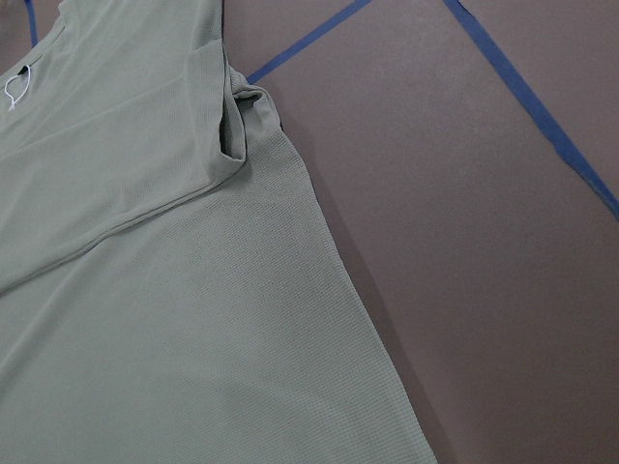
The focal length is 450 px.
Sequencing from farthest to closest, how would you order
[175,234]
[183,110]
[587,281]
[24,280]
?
1. [24,280]
2. [183,110]
3. [175,234]
4. [587,281]

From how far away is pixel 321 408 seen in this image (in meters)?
0.274

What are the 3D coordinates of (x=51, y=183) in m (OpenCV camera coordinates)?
(-0.260, -0.048, 0.448)

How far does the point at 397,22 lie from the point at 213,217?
0.202 m

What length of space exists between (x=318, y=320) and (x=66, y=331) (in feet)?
0.786

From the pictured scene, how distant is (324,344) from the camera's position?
11.21 inches

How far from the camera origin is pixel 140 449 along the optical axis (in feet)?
1.061

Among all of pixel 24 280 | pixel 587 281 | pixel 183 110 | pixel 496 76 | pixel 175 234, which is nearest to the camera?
pixel 587 281

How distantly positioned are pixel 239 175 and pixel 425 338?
185mm

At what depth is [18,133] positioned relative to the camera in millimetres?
503

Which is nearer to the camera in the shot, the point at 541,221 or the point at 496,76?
the point at 541,221

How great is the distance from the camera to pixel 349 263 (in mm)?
295

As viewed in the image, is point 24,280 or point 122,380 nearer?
point 122,380

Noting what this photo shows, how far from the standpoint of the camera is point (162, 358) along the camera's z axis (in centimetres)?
33.7

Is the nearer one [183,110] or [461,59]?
[461,59]

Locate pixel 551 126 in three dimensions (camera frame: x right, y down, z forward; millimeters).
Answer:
(143, -62, 264)

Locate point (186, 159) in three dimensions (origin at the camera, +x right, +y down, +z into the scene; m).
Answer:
(-0.104, -0.059, 0.374)

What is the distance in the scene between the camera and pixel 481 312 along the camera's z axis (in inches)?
9.98

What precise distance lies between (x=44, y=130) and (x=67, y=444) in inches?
12.56

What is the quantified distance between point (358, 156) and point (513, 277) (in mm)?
129

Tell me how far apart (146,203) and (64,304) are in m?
0.119

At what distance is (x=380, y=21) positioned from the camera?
13.27 inches

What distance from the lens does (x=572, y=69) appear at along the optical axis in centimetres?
26.8
